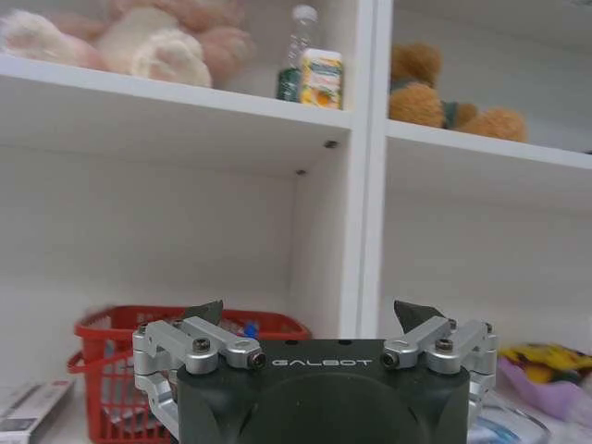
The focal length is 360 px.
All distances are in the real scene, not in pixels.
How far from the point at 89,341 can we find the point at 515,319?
68.5 cm

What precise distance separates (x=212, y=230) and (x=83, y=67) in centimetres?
26.9

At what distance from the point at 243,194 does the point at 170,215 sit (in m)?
0.114

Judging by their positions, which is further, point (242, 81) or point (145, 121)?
point (242, 81)

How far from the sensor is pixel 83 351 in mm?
355

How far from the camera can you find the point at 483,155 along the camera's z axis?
1.309 ft

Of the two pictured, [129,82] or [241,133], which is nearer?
[129,82]

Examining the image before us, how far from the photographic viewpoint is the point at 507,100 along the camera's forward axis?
0.695 meters

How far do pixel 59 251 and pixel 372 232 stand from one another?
433mm

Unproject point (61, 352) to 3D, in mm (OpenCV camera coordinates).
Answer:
(-319, 178, 496)

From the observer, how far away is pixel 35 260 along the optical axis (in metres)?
0.498

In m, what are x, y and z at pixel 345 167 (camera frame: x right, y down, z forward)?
(0.053, -0.057, 0.363)

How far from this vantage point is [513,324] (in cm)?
65.8

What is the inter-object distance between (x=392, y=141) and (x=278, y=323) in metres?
0.304

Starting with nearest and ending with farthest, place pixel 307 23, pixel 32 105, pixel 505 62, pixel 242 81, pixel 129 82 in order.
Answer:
pixel 129 82 → pixel 32 105 → pixel 307 23 → pixel 242 81 → pixel 505 62

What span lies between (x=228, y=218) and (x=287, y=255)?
109 millimetres

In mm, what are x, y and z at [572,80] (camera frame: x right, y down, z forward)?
(570, -293, 731)

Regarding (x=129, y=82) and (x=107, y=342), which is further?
(x=107, y=342)

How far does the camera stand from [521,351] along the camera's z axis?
0.581 metres

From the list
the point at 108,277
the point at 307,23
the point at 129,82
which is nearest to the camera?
the point at 129,82

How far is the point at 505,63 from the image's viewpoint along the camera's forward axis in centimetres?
70.0

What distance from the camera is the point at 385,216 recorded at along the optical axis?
61.7 centimetres

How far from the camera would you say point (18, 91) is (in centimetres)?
32.0
